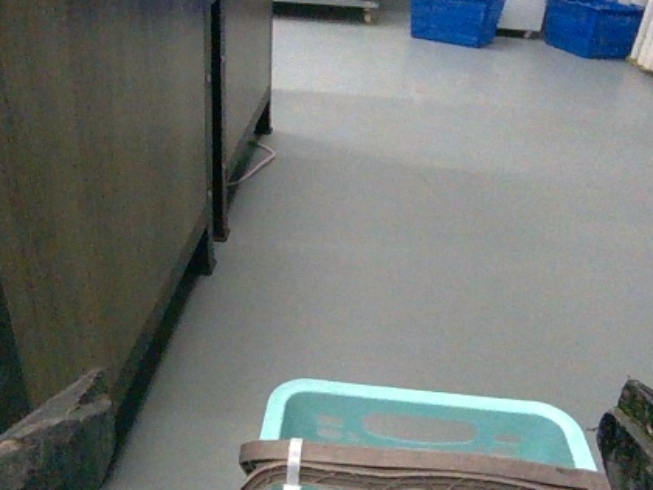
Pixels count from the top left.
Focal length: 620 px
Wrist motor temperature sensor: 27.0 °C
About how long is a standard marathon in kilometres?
About 42 km
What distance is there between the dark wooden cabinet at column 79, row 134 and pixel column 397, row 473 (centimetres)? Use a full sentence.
Measured point to point, the dark wooden cabinet at column 79, row 134 and pixel column 397, row 473 are 39.2 cm apart.
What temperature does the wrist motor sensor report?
The wrist motor sensor reports 27.0 °C.
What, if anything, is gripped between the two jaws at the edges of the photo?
Nothing clearly gripped
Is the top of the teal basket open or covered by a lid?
Open, no lid
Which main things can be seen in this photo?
Teal basket, brown folded material, dark wooden furniture, blue bins, cable, grey floor
